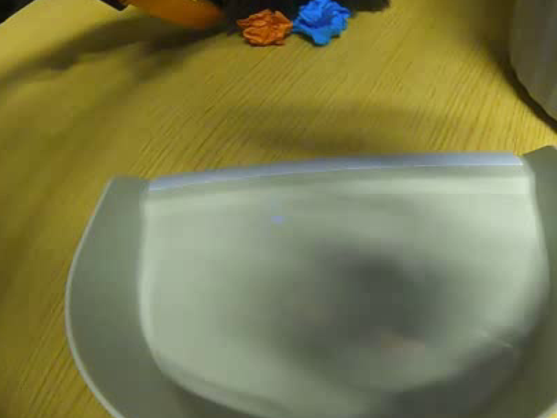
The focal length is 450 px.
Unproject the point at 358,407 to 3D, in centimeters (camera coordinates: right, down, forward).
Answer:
(2.7, 8.0, 14.1)

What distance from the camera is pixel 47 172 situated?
10.82 inches

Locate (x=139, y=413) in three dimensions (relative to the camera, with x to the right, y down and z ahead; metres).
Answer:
(-0.048, 0.073, 0.125)

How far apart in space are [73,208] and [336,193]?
0.161 meters

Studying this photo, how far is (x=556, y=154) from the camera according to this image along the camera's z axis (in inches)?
6.26

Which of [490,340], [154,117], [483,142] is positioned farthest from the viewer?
[154,117]

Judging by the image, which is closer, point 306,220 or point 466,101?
point 306,220

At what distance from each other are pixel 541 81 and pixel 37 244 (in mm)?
312

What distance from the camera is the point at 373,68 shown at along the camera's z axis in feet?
0.900

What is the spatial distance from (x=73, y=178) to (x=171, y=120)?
75 millimetres

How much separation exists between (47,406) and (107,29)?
15.15 inches

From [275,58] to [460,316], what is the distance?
0.770 ft

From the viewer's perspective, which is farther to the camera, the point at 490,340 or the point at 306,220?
the point at 306,220

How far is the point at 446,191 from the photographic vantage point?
0.586 feet

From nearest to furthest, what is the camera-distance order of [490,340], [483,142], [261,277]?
[490,340]
[261,277]
[483,142]

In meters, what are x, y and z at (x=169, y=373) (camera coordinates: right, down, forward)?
(-0.045, 0.072, 0.160)

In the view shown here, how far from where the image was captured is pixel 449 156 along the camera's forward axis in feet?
0.602

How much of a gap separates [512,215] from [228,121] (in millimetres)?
172

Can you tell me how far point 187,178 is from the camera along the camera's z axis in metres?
0.205

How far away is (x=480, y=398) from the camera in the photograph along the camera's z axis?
0.426 ft

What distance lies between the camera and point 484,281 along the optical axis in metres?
0.154

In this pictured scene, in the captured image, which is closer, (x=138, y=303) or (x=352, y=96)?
(x=138, y=303)

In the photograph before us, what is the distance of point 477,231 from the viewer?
0.166 m
